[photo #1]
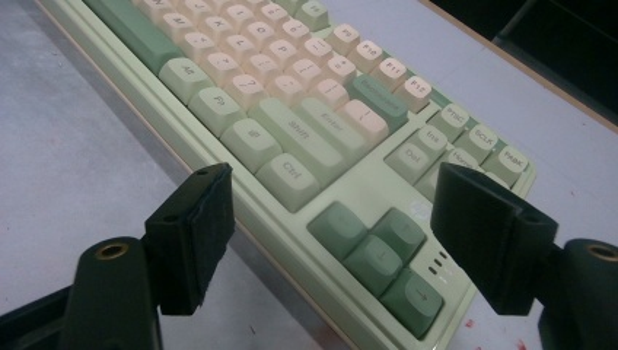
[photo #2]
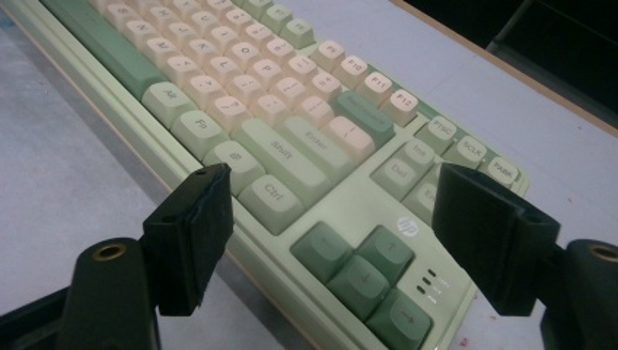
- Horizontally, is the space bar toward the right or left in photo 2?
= left
